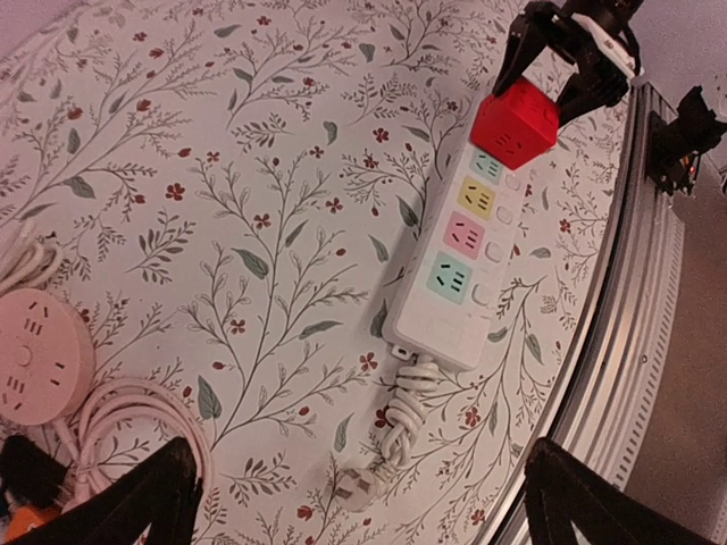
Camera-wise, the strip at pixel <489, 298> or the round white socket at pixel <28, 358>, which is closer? round white socket
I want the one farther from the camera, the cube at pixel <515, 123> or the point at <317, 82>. point at <317, 82>
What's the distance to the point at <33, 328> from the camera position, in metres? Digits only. 0.206
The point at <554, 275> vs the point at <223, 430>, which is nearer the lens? point at <223, 430>
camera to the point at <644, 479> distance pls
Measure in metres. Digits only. 0.329
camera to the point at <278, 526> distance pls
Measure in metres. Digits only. 0.240
